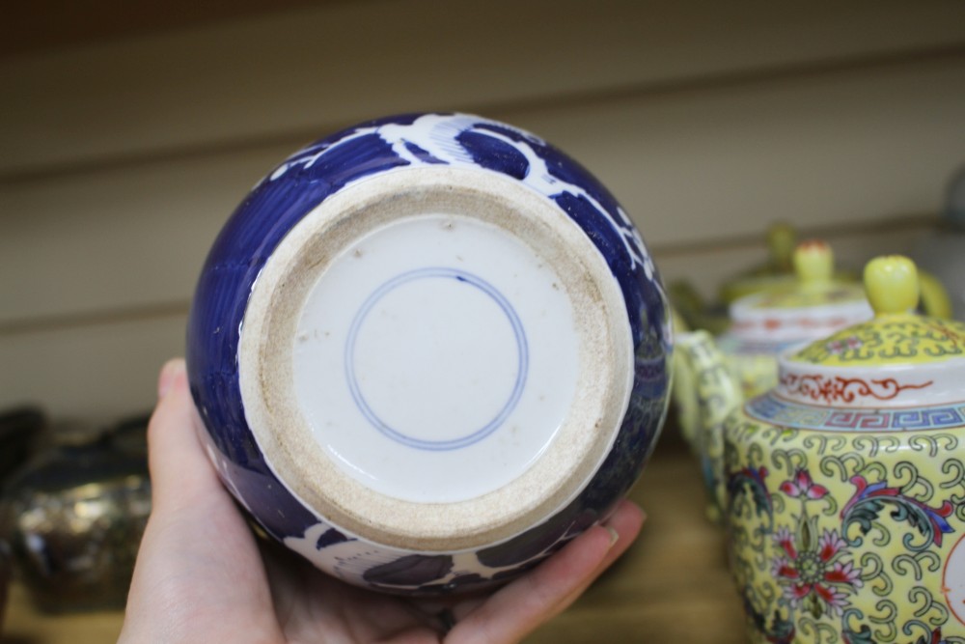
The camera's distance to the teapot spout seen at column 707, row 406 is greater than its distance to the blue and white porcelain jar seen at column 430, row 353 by 3.7 inches.
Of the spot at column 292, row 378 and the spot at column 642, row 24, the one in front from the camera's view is the spot at column 292, row 378.
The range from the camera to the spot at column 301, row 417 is 13.5 inches.
